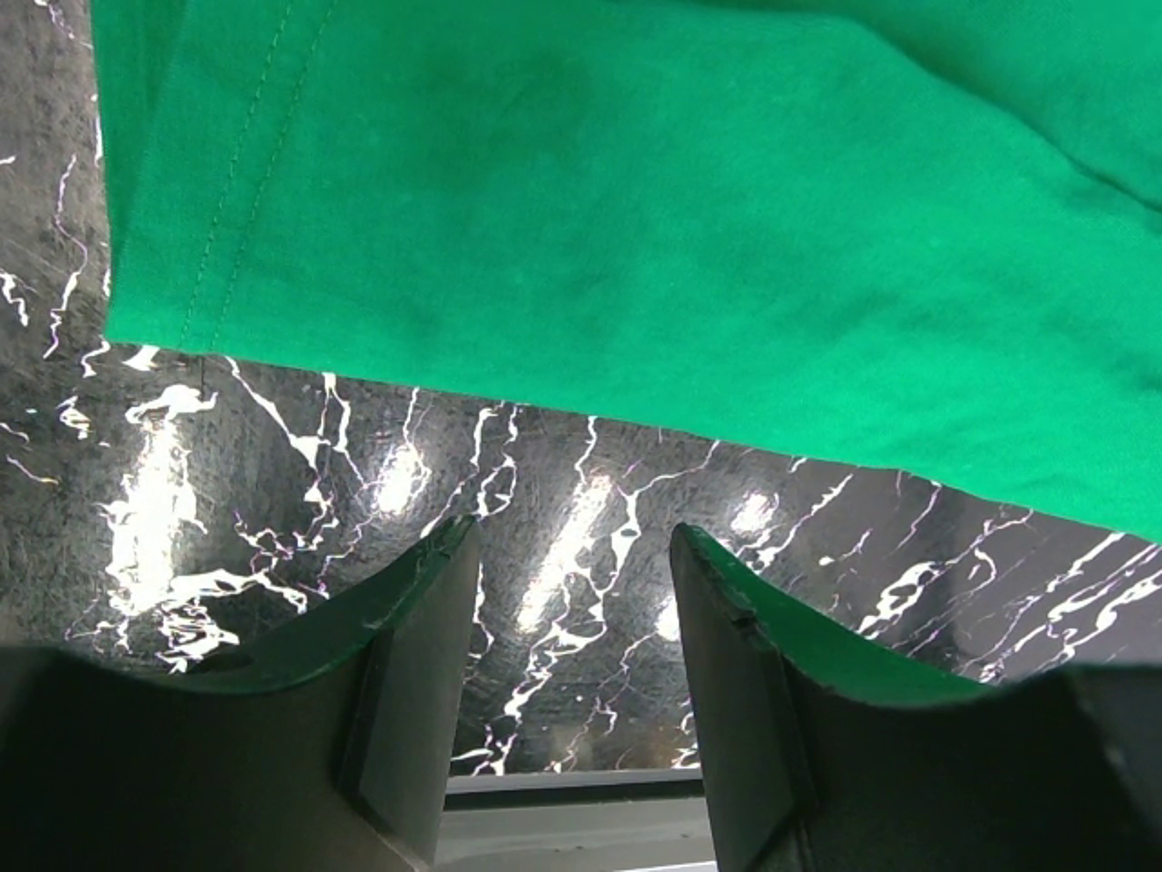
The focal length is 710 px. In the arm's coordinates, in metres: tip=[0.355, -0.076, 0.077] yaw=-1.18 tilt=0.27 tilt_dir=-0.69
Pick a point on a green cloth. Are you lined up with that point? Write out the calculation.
Green cloth: pixel (857, 235)
Where the gripper would land: (531, 389)
Offset right in the image ≈ 0.082 m
Offset up in the image ≈ 0.036 m
Image right, in the arm's axes = (cos(yaw), sin(yaw)) = (cos(-1.18), sin(-1.18)) = (0.381, -0.925)
Image up, in the arm's axes = (-sin(yaw), cos(yaw)) = (0.925, 0.381)
Move = offset right * image right + offset up * image up = 0.082 * (0.381, -0.925) + 0.036 * (0.925, 0.381) = (0.065, -0.062) m
Target = tip + move = (0.355, -0.076) + (0.065, -0.062) = (0.420, -0.138) m
Distance to move = sqrt(0.065^2 + (-0.062)^2) = 0.090 m
Lined up (within 0.02 m)? 0.090 >= 0.02, so no
